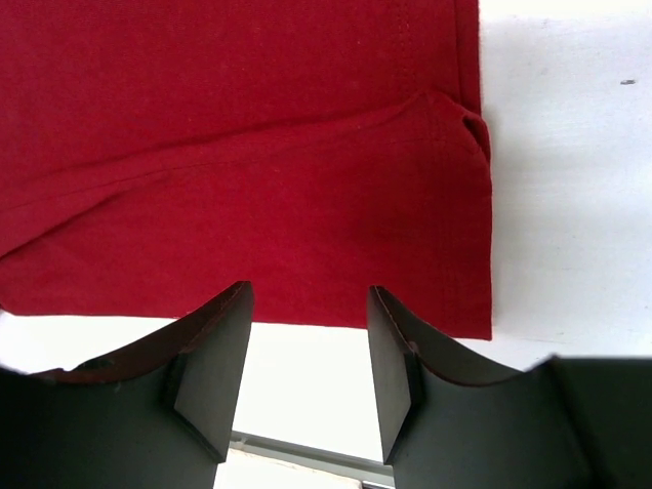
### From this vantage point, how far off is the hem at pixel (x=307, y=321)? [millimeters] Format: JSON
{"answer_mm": 263}

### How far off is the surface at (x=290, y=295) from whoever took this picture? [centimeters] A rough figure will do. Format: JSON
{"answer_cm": 25}

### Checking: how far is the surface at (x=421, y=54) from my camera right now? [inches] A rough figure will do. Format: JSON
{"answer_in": 6}

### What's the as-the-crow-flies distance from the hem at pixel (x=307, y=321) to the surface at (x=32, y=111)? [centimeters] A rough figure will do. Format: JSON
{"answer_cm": 21}

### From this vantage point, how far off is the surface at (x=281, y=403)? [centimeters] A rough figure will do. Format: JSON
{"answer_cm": 33}

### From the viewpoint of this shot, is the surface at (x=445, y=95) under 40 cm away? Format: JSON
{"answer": true}

